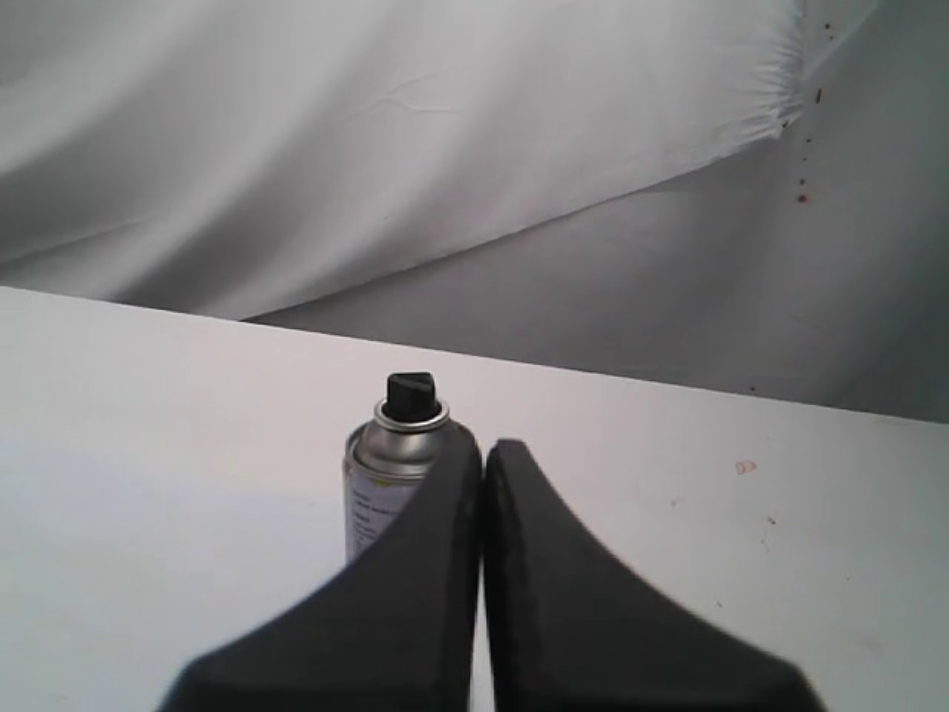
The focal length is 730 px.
Q: The black nozzle at (409, 393): how wide? Give it in cm. Digits only.
A: 2.1
